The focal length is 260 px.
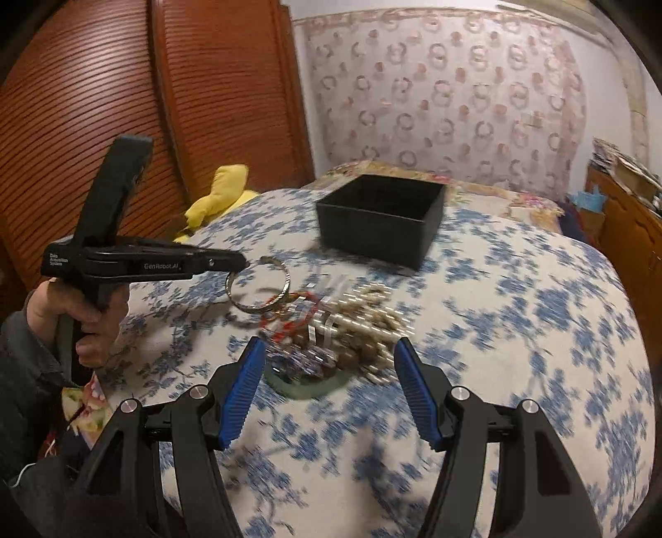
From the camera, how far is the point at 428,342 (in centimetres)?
18.5

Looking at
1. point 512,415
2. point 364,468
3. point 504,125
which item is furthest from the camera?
point 504,125

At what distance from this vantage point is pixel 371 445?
5.15 inches

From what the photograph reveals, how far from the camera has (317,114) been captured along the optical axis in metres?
1.989

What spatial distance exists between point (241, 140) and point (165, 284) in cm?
88.9

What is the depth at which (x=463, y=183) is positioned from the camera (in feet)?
3.851

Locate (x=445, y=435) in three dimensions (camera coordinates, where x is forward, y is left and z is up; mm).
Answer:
(59, -34, -46)

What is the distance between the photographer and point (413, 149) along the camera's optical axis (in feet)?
5.989

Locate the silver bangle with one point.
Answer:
(258,285)

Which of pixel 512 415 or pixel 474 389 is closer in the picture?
pixel 512 415

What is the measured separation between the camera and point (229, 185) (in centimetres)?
64.9

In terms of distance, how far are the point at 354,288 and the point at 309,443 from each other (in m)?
0.150

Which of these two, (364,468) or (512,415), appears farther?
(364,468)

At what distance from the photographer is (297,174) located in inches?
52.77

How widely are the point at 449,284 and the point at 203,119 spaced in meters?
0.985

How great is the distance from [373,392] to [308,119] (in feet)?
7.762

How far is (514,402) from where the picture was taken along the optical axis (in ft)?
0.420

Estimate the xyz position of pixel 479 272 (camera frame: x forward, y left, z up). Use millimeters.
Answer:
(240, -160, 8)

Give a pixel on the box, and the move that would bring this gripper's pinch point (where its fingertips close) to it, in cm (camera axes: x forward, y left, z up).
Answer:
[380,219], offset (11.4, -4.9, 9.5)
